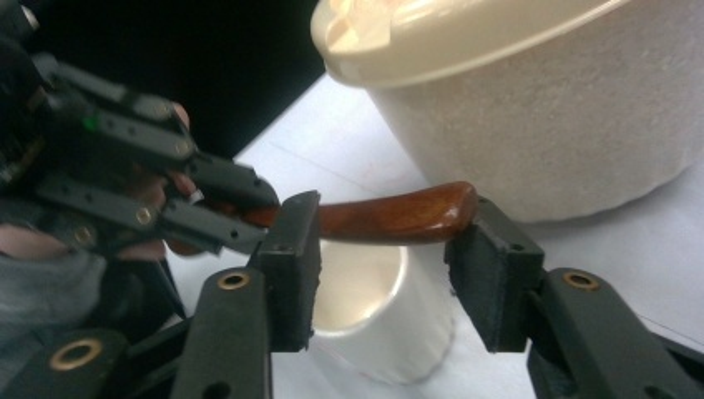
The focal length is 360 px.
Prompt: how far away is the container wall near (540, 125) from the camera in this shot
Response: I'd estimate 14.5 centimeters.

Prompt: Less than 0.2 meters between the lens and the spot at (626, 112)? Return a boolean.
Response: True

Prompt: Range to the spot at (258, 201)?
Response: Roughly 14.8 centimeters.

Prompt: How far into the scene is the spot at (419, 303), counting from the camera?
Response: The spot at (419, 303) sits about 16.6 centimeters away.

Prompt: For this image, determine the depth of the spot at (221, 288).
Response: The depth is 6.7 centimeters.

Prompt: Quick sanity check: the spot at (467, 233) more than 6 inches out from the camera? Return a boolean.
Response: False

